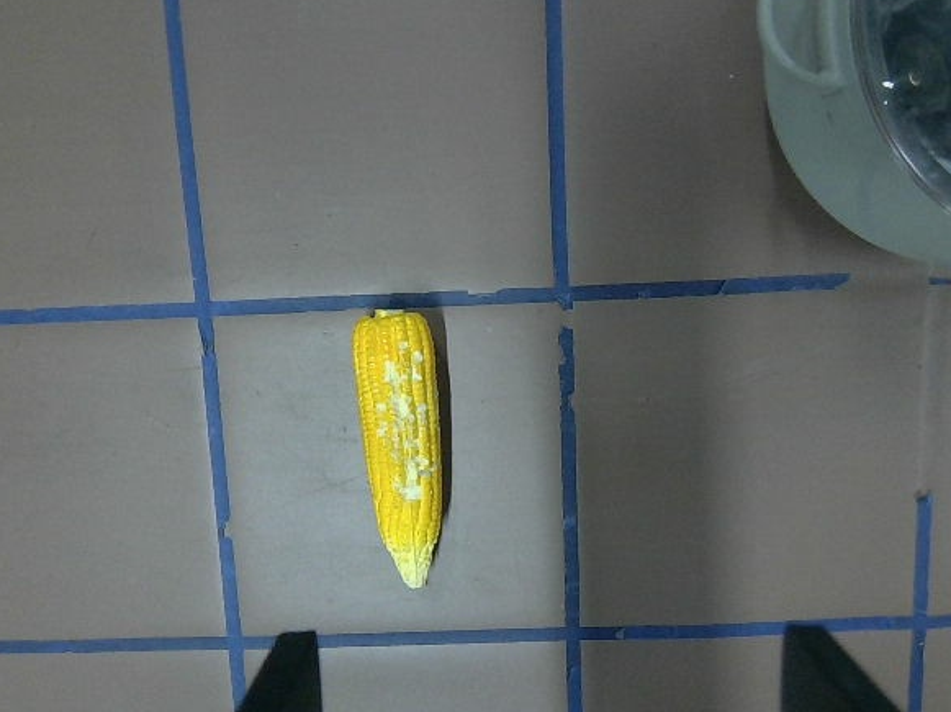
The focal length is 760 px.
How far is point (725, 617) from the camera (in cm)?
52.5
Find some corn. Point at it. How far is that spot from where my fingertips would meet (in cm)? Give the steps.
Where the fingertips would meet: at (544, 646), depth ~ 16.0 cm
Corn: at (395, 372), depth ~ 45.6 cm
Ahead = object depth - fingertip depth = 45.6 - 16.0 = 29.6 cm
Right of the fingertips ~ -6.7 cm
Down from the fingertips ~ -5.9 cm
Straight-line distance = sqrt(ahead**2 + right**2 + down**2) = sqrt(29.6**2 + (-6.7)**2 + (-5.9)**2) = 30.9 cm
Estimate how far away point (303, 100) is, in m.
0.478
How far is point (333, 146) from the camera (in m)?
0.482
